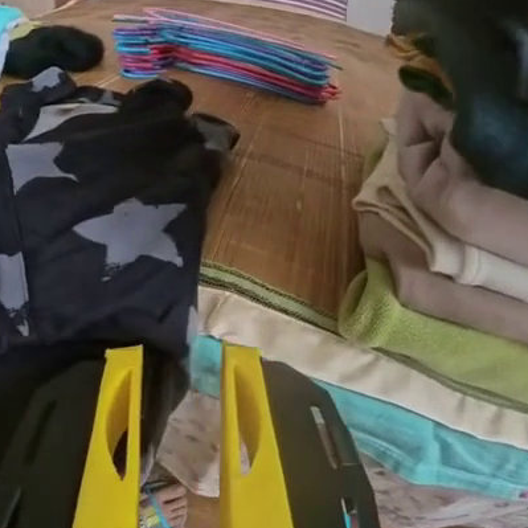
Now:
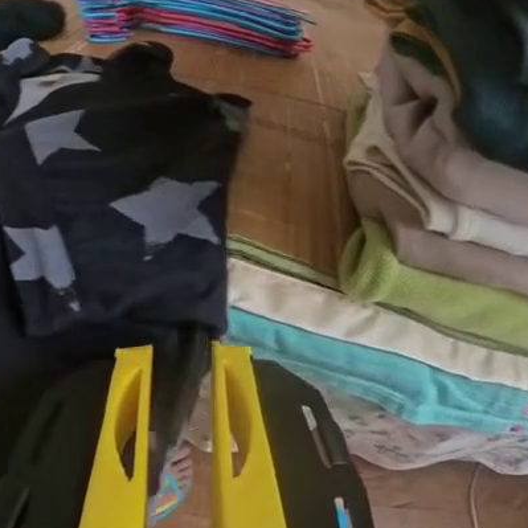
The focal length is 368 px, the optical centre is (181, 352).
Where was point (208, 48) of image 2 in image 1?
[237, 91]
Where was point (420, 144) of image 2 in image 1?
[427, 181]
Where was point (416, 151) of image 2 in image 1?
[423, 189]
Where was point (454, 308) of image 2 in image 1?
[461, 360]
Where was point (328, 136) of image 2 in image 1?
[344, 179]
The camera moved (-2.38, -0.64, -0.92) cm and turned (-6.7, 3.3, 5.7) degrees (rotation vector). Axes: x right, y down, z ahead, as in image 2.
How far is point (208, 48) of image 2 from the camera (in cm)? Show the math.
In image 1: (237, 91)
Lens distortion: too large to triangulate
Depth by eye ≈ 43.7 cm
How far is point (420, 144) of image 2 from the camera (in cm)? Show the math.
In image 1: (427, 181)
Lens distortion: too large to triangulate
Depth by eye ≈ 18.8 cm
